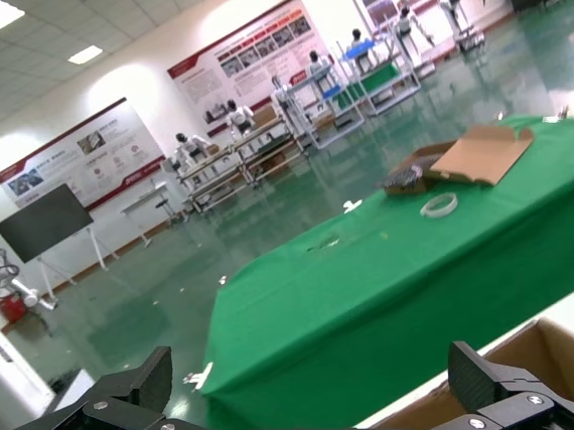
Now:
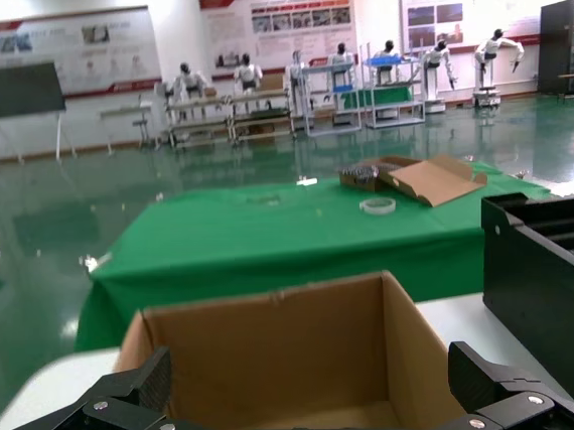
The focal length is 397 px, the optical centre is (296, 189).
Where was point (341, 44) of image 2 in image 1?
[312, 52]
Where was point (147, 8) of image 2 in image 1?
[125, 99]
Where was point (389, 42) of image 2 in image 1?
[355, 31]
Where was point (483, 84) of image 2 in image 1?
[460, 27]
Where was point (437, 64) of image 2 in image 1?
[409, 30]
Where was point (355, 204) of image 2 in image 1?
[416, 213]
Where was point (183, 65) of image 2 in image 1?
[179, 135]
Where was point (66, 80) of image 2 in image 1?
[83, 193]
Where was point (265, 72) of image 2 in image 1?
[253, 108]
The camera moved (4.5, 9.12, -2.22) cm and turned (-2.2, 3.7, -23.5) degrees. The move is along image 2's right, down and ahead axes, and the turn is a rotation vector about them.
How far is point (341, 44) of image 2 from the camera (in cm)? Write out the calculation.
In image 1: (312, 52)
Lens distortion: small
Without the rotation = (312, 52) rotated by (2.2, -3.7, 23.5) degrees = (344, 49)
Parallax in y = 49 - 44 = 5 px, too small to triangulate
Depth ≈ 692.2 cm
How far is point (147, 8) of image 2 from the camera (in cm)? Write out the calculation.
In image 1: (125, 99)
Lens distortion: small
Without the rotation = (125, 99) rotated by (2.2, -3.7, 23.5) degrees = (148, 12)
Parallax in y = 12 - 8 = 4 px, too small to triangulate
Depth ≈ 655.8 cm
